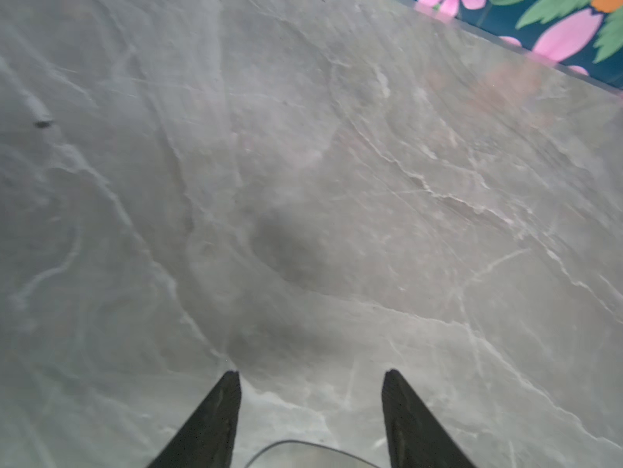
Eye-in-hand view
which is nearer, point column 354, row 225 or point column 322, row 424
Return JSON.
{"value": "point column 322, row 424"}
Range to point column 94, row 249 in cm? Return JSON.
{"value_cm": 12.9}
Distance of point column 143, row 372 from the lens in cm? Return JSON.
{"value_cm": 12.2}
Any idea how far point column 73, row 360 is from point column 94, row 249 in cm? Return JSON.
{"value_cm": 4.8}
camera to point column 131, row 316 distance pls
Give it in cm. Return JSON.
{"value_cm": 12.6}
